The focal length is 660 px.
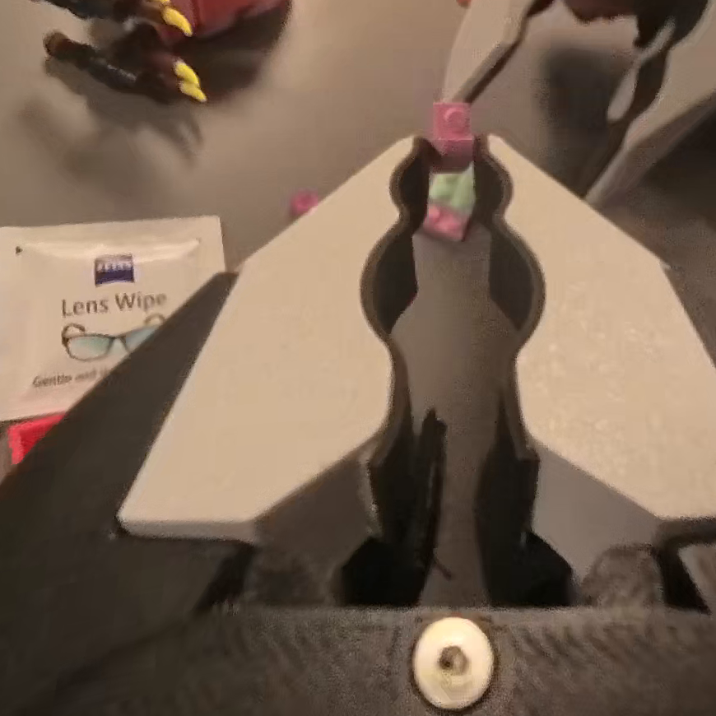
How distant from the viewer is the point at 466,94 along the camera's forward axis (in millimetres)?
157

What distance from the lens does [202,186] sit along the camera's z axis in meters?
0.20

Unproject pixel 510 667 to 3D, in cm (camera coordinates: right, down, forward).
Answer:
(1.2, 2.2, 5.6)

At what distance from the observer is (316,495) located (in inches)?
2.84

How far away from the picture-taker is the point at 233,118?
213mm

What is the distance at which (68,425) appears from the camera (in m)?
0.08

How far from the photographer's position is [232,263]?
0.650 feet

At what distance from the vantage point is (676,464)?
69mm

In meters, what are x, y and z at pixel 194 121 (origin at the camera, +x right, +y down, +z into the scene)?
(-0.051, -0.077, 0.209)

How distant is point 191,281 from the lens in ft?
0.63

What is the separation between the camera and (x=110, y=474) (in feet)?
0.25
